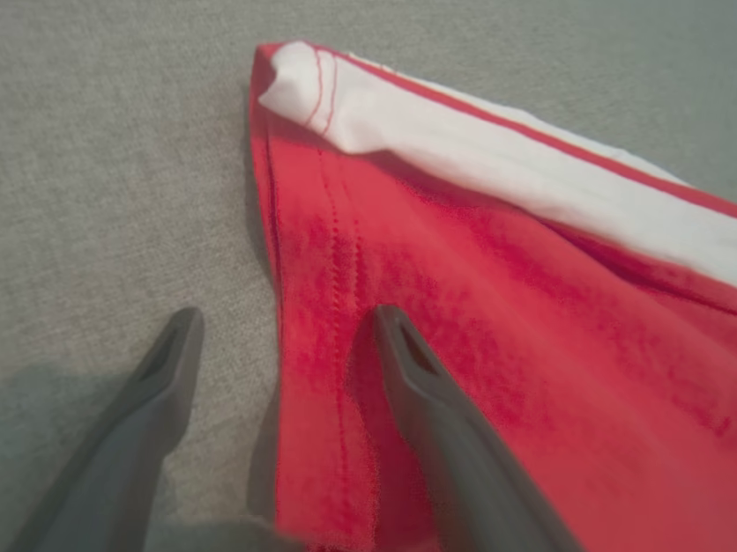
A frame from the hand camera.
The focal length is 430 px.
Which of these is closer to the viewer: pixel column 123, row 511 or pixel column 168, row 225?
Pixel column 123, row 511

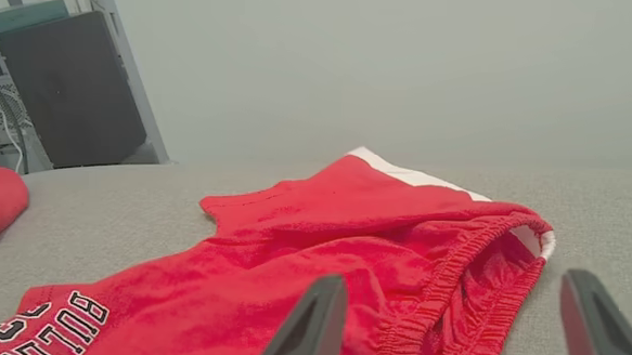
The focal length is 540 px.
Which of these is closer to the viewer: pixel column 114, row 197 or pixel column 413, row 160?
Pixel column 114, row 197

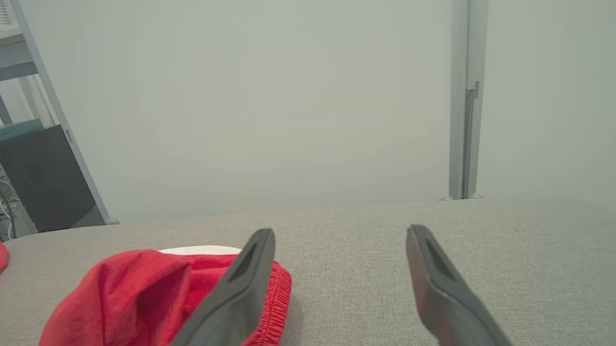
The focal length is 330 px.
Which of these is closer to the viewer: pixel column 146, row 142 or pixel column 547, row 218?
Pixel column 547, row 218

